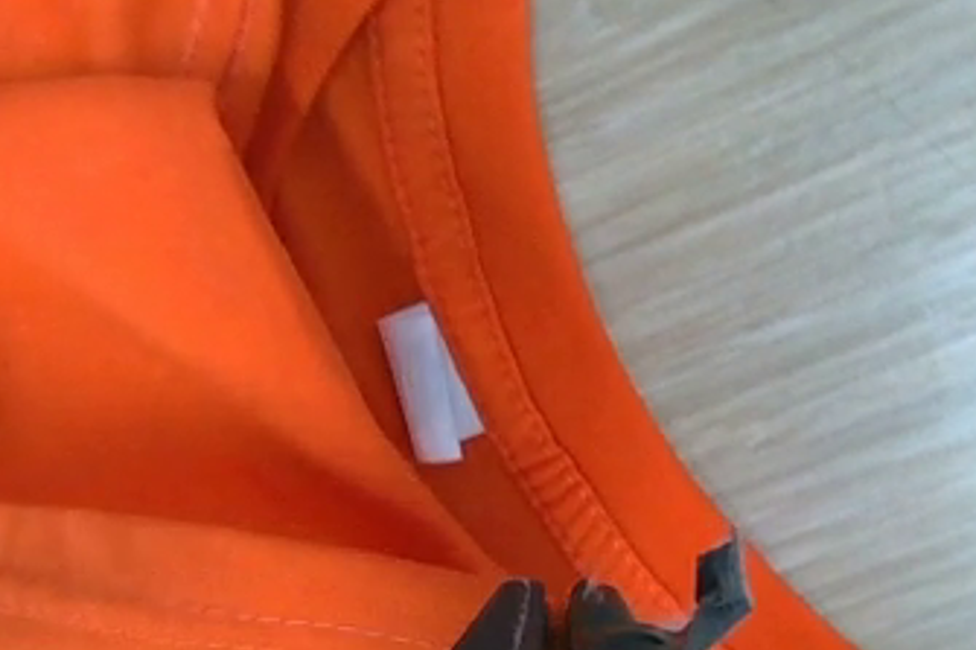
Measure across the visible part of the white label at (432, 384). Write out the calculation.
Physical span ~ 2.9 cm
Edge pixels: (410, 306), (455, 460)
Apparent span = sqrt((455 - 410)**2 + (460 - 306)**2) = 160 px
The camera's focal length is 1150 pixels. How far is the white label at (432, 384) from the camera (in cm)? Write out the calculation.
Depth = focal length * physical span / apparent span = 1150 * 2.9 / 160 = 20.8 cm
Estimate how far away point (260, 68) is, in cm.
18.7
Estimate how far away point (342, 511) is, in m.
0.199
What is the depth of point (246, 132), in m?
0.192
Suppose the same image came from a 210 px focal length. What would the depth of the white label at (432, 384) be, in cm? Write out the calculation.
Depth = focal length * physical span / apparent span = 210 * 2.9 / 160 = 3.8 cm
